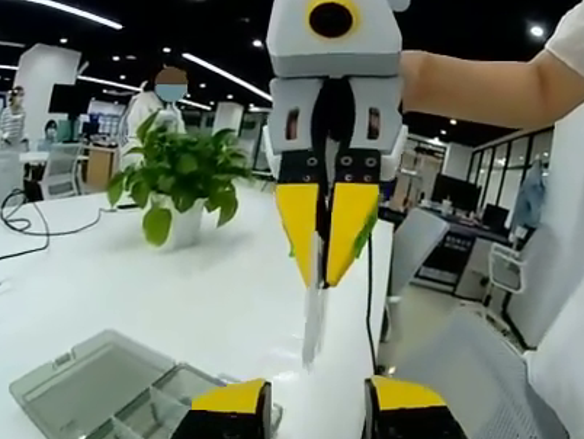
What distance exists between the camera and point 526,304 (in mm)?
1951

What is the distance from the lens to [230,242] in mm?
855

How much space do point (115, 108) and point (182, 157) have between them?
5415 mm

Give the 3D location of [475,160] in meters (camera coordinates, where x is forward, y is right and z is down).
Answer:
(5.227, 3.610, -1.249)

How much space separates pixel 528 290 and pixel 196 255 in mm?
2612

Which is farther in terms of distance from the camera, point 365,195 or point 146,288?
point 146,288

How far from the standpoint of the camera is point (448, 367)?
25.4 centimetres

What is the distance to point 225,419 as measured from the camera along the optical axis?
0.073 meters

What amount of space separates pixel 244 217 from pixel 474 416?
1.080m

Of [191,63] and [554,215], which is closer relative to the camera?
[554,215]

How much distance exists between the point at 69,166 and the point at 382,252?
296.2 cm

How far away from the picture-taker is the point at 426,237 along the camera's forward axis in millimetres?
1153

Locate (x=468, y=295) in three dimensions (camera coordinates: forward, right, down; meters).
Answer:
(2.699, 1.810, 0.761)

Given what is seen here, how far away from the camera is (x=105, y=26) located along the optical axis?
3552 millimetres

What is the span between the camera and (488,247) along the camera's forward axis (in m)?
2.534

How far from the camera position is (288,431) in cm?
26.0
